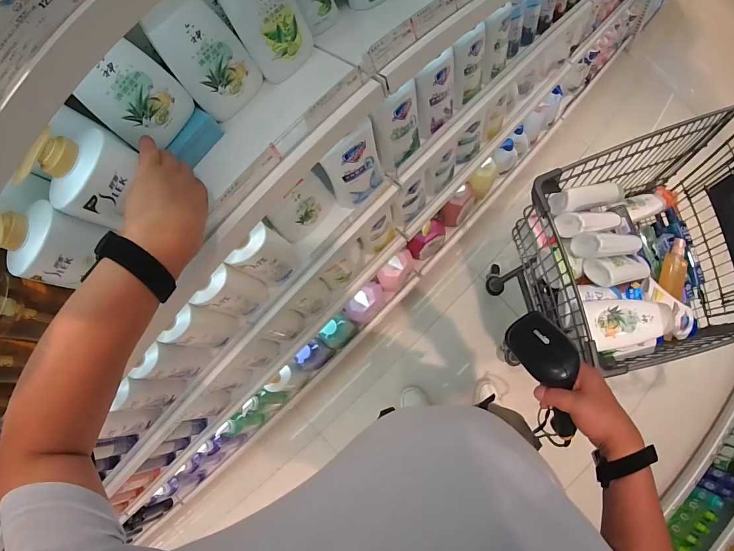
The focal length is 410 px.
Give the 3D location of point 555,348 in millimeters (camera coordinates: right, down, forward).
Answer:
(217, 74, 417)

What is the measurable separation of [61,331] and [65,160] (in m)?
0.147

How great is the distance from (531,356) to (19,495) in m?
0.508

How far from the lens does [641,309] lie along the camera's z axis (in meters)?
0.617

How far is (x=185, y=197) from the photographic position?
0.331 m

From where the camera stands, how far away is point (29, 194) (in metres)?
0.280

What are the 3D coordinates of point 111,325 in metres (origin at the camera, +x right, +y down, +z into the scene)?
(-0.181, 0.032, 0.246)

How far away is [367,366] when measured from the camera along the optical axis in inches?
56.29

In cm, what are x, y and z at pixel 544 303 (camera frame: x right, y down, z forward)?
(38.5, 4.8, 81.4)

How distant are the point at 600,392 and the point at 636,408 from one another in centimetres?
118.8

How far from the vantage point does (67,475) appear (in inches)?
8.02

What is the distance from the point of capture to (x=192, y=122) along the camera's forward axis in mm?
427

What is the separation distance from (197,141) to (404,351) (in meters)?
1.070

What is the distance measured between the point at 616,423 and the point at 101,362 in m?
0.494

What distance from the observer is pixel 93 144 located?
0.923 ft

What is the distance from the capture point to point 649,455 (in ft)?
1.119

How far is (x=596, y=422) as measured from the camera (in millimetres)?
370

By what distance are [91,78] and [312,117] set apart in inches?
9.51
